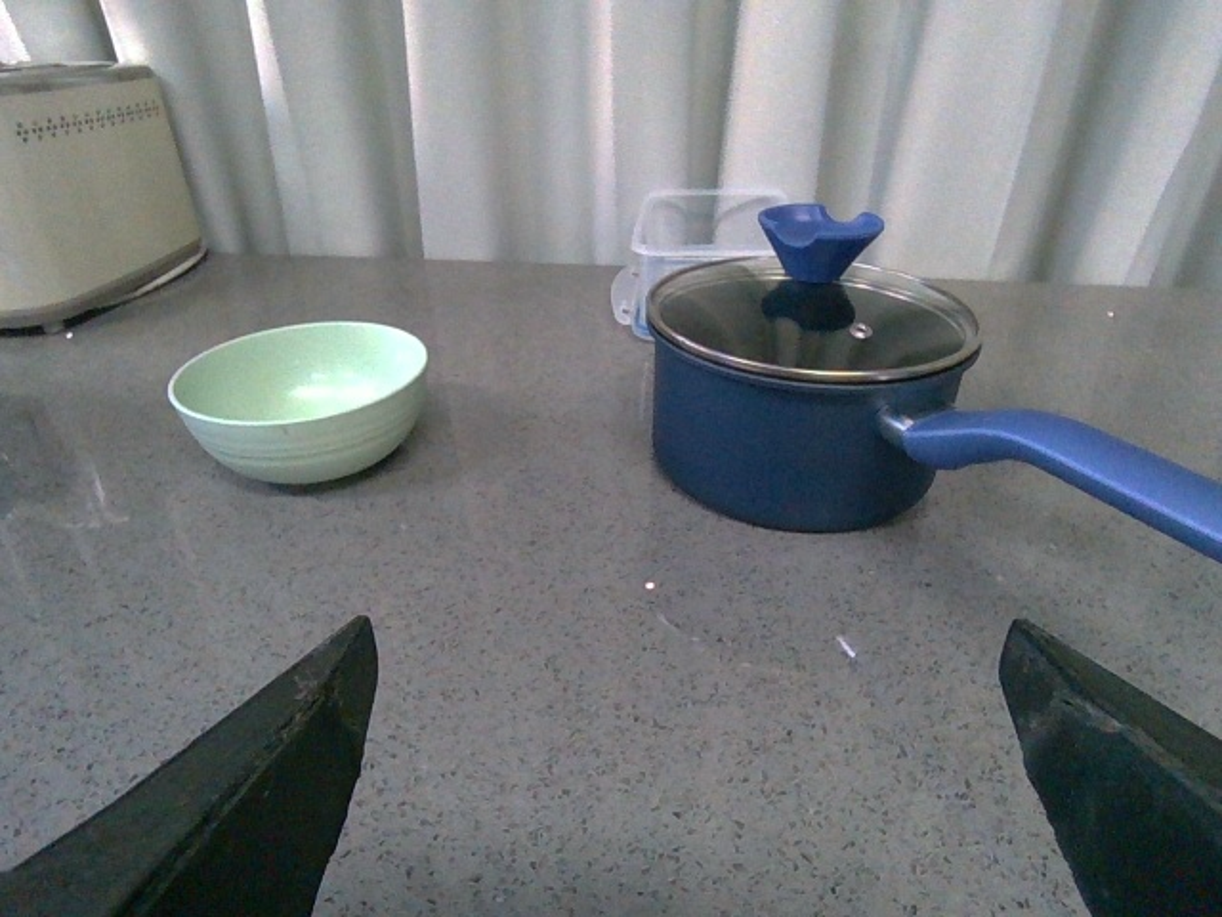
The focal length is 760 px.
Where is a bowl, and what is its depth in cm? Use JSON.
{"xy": [243, 390], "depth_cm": 43.9}
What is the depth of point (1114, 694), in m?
0.083
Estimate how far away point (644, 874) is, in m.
0.229
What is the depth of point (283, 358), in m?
0.457
